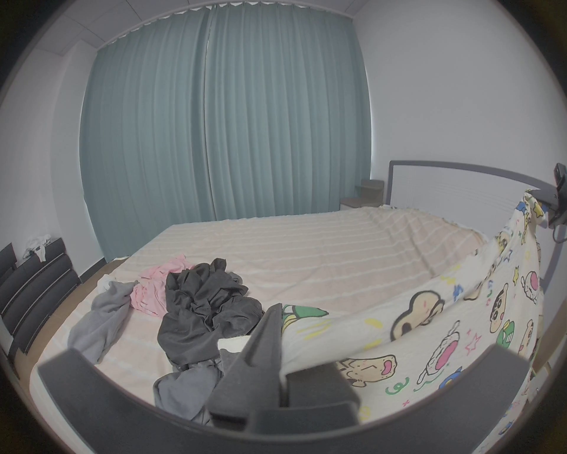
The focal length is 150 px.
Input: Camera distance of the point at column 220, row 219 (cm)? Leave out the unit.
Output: 137.1
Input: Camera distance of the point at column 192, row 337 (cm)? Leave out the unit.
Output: 21.9
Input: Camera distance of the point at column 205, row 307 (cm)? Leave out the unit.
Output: 28.9
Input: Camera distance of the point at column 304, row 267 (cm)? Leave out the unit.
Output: 54.0
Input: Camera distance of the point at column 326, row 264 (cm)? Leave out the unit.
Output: 54.8
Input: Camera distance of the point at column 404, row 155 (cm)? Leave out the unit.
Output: 102.1
